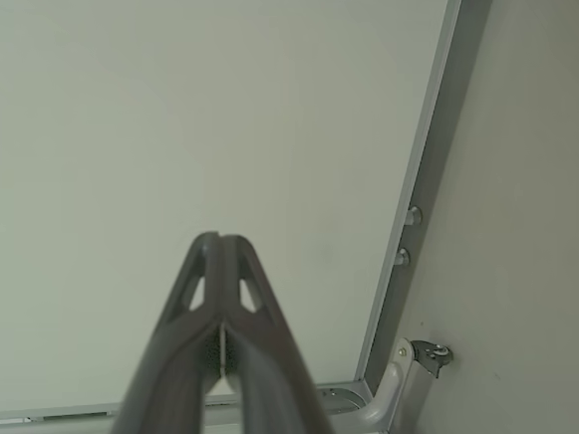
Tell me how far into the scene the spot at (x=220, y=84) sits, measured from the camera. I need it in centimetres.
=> 68.4 cm
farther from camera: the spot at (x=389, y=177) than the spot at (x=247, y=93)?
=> Yes
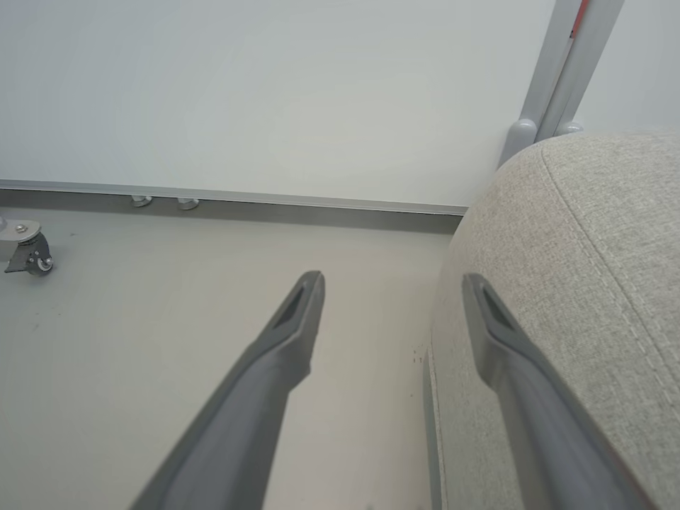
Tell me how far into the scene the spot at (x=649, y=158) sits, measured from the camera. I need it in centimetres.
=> 17.8 cm
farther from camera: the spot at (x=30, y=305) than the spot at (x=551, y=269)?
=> Yes
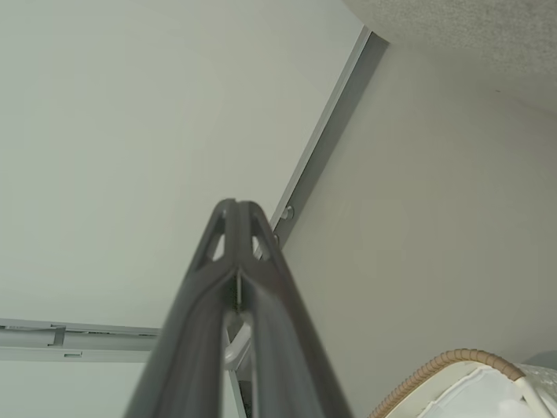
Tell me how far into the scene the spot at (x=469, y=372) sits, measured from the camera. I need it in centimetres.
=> 40.3 cm
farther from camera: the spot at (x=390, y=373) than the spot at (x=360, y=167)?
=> No
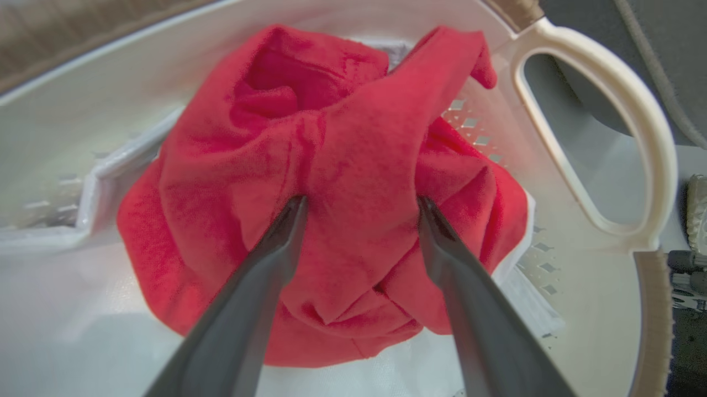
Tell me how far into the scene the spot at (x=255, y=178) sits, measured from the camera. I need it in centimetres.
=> 10.0 cm
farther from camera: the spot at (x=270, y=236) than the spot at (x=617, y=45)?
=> No
